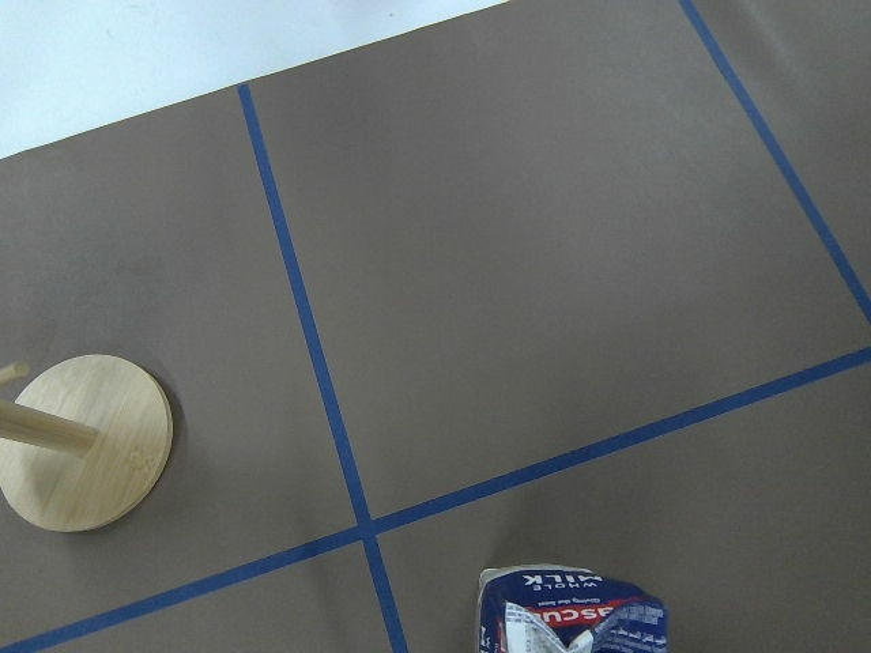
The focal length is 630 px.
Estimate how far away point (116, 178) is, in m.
0.543
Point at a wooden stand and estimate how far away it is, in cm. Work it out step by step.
Position in the image: (86, 434)
Edge pixels: (86, 355), (86, 529)
Apparent span = 529 - 355 = 174 px
Real span ~ 12.7 cm
Depth = focal length * real span / apparent span = 630 * 12.7 / 174 = 46.0 cm
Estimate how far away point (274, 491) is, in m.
0.452
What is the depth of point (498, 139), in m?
0.534
